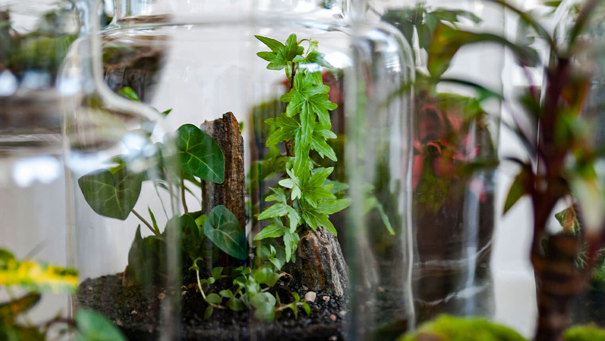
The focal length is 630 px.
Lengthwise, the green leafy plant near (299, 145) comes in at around fifteen centimetres.
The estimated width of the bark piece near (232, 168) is three centimetres.
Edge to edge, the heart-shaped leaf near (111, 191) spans four centimetres.
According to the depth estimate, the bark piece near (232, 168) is forty-four centimetres from the camera.
